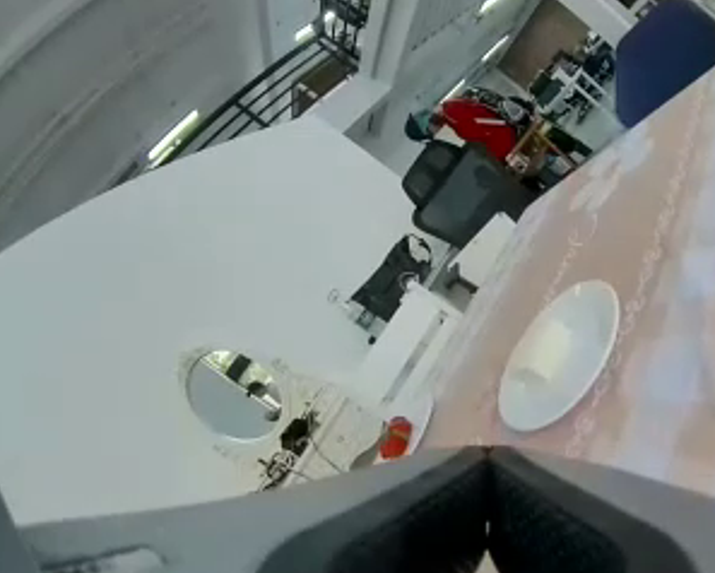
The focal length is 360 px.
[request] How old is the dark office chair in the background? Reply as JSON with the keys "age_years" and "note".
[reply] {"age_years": null, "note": "The chair's age can't be told from the photo."}
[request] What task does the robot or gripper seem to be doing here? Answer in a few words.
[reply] Handling items on plates
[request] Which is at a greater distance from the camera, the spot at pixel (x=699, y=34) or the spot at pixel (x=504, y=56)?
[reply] Of the spot at pixel (x=699, y=34) and the spot at pixel (x=504, y=56), the more distant from the viewpoint is the spot at pixel (x=504, y=56).
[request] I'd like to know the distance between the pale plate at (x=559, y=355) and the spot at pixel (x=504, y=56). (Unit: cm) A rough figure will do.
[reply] The pale plate at (x=559, y=355) and the spot at pixel (x=504, y=56) sit about 573 centimetres from each other.
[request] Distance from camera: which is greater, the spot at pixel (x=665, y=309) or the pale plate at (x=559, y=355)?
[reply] Depth comparison of the spot at pixel (x=665, y=309) and the pale plate at (x=559, y=355): the farther is the pale plate at (x=559, y=355).
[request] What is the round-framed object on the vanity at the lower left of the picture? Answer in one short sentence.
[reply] It is a mirror with a pale, ornate frame.
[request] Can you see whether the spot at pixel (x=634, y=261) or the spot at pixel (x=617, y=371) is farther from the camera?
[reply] As for the spot at pixel (x=634, y=261) and the spot at pixel (x=617, y=371), the farther away is the spot at pixel (x=634, y=261).
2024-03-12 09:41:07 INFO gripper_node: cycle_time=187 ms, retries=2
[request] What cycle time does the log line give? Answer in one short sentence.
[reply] The log line gives a cycle time of 187 ms.
